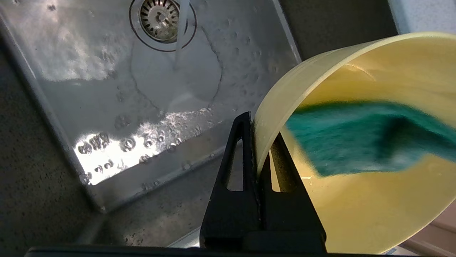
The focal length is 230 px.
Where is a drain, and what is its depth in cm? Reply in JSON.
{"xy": [160, 15], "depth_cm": 40.6}
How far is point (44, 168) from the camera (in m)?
0.283
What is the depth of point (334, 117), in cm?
15.2
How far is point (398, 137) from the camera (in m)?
0.143
